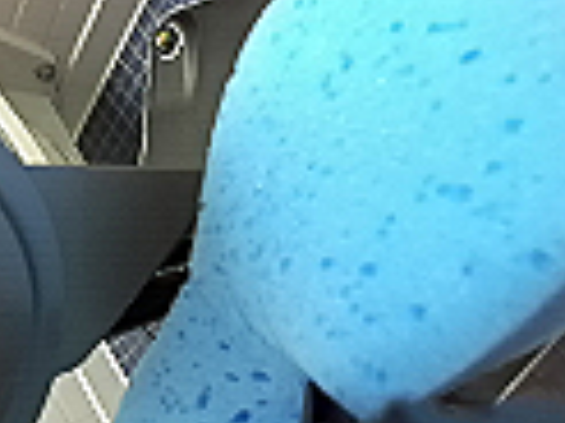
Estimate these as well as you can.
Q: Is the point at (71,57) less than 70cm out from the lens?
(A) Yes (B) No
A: B
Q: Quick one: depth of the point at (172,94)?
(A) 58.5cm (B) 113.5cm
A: A
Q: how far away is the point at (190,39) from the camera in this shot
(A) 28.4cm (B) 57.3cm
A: B
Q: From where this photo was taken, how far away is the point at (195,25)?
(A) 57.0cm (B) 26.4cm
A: A
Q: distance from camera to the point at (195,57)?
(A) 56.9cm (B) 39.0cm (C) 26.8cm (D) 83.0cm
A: A
